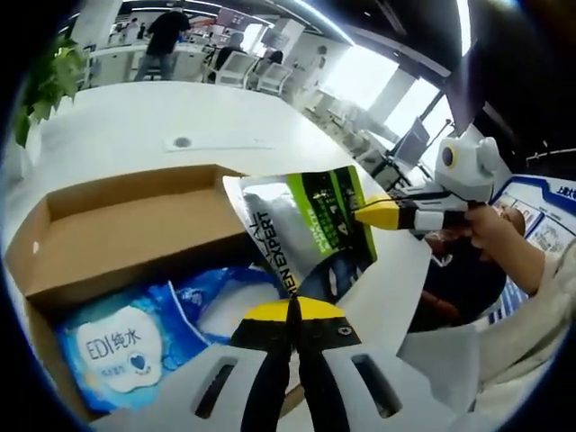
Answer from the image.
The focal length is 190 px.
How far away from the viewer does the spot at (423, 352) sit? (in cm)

Approx. 22.7cm

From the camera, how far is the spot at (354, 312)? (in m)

Approx. 0.278m

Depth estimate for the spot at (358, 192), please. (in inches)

Approx. 7.8in

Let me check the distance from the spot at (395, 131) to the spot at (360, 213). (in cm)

Approx. 482.5cm

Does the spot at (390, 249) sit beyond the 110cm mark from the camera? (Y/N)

N

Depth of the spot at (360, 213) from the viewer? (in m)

Approx. 0.192m

